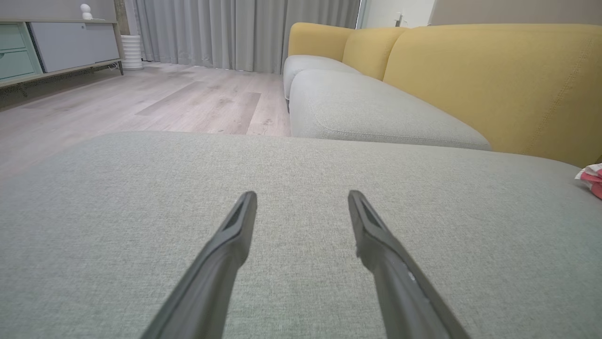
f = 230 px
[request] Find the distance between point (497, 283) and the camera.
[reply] About 18.1 cm.
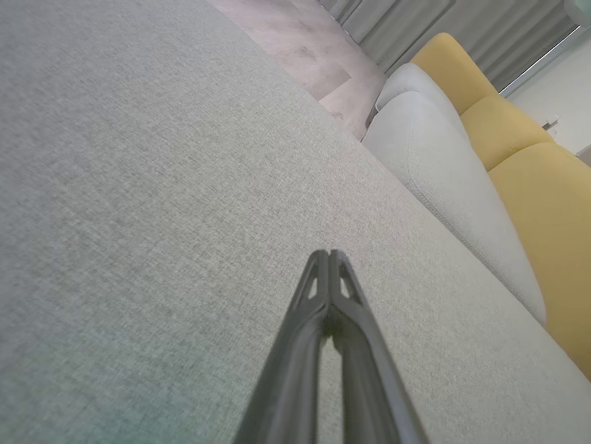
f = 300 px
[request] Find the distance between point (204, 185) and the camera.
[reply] About 17.1 cm.
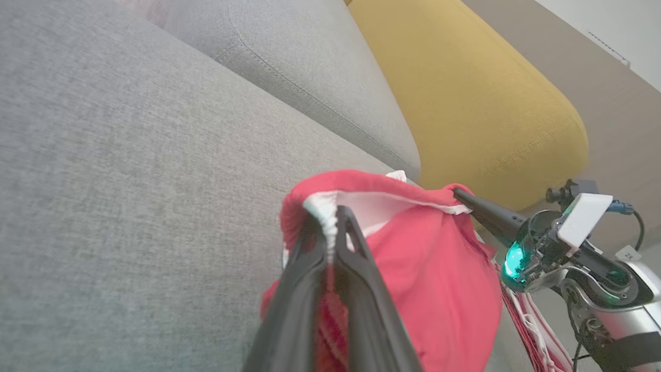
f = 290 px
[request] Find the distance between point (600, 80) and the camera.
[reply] About 85.2 cm.
